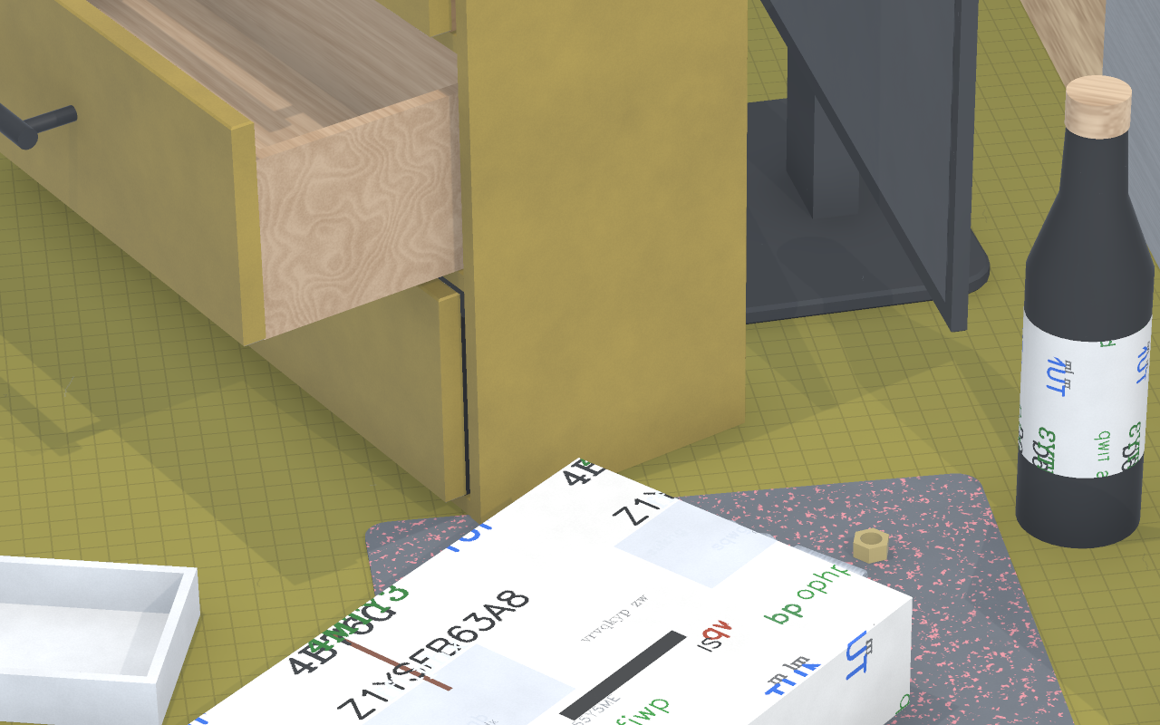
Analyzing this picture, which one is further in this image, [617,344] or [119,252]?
[119,252]

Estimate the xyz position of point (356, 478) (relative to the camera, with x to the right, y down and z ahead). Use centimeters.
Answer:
(-10.9, 5.7, 230.1)

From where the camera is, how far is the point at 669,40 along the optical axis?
219.7 centimetres

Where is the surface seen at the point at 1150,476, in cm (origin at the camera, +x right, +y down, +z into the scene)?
(27.8, 5.6, 229.4)

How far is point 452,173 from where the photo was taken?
217.4cm

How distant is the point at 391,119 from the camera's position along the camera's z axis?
7.017 feet

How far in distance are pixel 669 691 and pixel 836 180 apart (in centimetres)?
51.6

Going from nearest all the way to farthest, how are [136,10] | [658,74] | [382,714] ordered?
[382,714] → [658,74] → [136,10]

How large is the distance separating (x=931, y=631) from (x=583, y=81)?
0.990ft

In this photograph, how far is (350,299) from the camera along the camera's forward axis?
7.121 feet

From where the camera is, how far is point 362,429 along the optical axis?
2.309 metres

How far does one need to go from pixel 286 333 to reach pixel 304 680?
1.098 feet

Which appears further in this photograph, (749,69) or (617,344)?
(749,69)

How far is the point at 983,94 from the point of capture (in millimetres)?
2633

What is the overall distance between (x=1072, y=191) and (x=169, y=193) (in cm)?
41.5

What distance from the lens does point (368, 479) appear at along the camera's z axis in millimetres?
2300

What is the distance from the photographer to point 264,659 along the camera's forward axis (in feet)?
7.121
